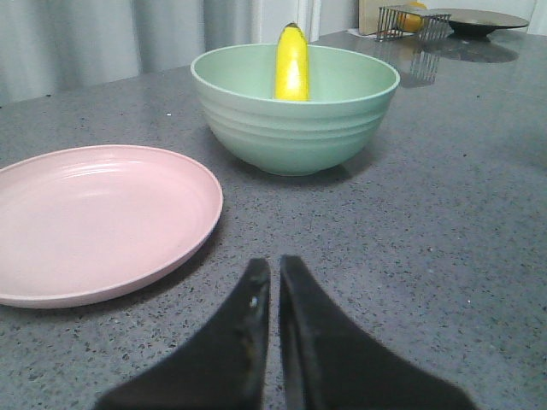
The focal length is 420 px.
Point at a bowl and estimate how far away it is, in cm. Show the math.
Location: (284, 137)
Endpoints: (203, 107), (385, 113)
Size in pixels = sqrt((385 - 203)**2 + (113 - 107)**2) = 182 px
Real size ~ 15.9 cm
Distance from the camera = focal length * real size / size in pixels = 420 * 15.9 / 182 = 36.7 cm
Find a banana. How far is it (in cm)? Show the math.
Location: (291, 59)
Endpoints: (276, 61), (308, 61)
Size in pixels = 308 - 276 = 32 px
Real size ~ 3.4 cm
Distance from the camera = focal length * real size / size in pixels = 420 * 3.4 / 32 = 44.6 cm
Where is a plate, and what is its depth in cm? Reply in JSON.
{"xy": [101, 219], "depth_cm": 34.0}
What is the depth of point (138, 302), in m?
0.272
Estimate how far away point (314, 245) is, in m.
0.329
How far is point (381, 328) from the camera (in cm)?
26.2
